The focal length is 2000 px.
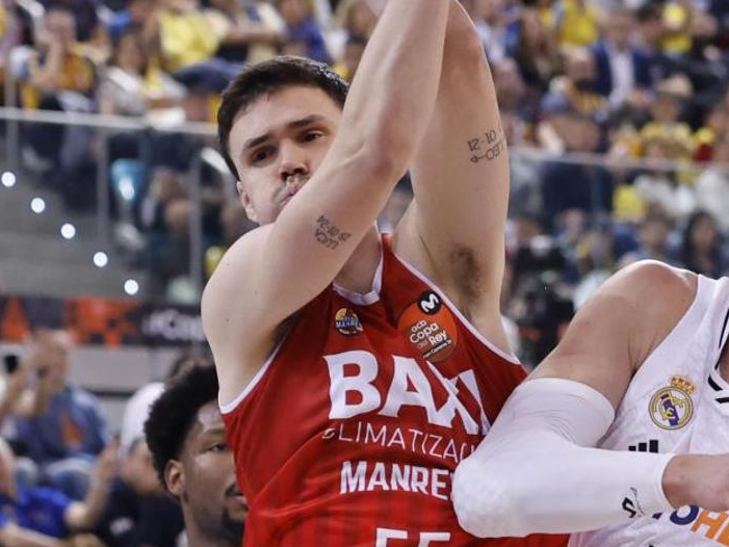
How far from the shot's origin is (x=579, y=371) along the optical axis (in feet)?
14.3

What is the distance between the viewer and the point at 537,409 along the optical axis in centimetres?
420

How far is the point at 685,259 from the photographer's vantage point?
12.4 m

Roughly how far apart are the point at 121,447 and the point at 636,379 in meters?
5.82

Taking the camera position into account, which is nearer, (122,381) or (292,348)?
(292,348)

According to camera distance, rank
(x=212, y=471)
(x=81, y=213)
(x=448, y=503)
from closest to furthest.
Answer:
(x=448, y=503) < (x=212, y=471) < (x=81, y=213)

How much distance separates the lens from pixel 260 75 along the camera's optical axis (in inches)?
176

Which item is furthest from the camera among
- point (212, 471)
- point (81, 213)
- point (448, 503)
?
point (81, 213)

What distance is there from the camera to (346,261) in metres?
4.29

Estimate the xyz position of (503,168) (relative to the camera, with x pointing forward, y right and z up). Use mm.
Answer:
(4385, 305, 229)

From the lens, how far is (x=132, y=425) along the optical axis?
9.99 meters

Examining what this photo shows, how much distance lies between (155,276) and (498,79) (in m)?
4.18

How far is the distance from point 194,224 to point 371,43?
294 inches

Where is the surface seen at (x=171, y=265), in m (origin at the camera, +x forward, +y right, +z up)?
(11.65, -1.12, 0.05)

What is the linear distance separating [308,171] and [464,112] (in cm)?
36

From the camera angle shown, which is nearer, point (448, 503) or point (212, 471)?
point (448, 503)

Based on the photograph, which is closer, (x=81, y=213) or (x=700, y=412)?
(x=700, y=412)

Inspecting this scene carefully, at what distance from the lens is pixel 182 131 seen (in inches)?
453

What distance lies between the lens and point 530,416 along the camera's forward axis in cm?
418

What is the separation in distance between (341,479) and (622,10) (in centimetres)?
1341

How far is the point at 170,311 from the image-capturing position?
11.9 metres

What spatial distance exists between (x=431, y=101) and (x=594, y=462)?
0.79 m

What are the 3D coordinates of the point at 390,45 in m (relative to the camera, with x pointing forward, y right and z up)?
(3.98, 0.05, 0.45)
